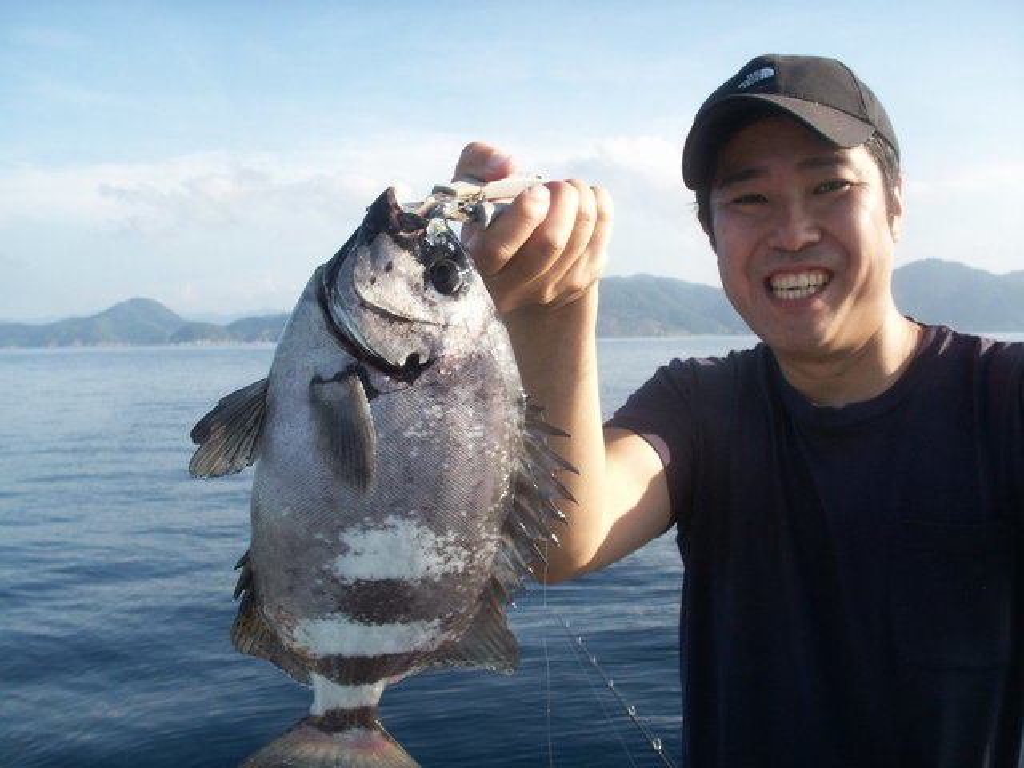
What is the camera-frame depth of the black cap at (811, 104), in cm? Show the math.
Edge pixels: (680, 166), (895, 129)
Physical size parallel to the image plane ≈ 18.3 cm
Apparent size = √((895 - 680)² + (166 - 129)²) = 218 px
Focal length ≈ 1090 px
Depth = focal length · physical size / apparent size = 1090 · 18.3 / 218 = 91.5 cm
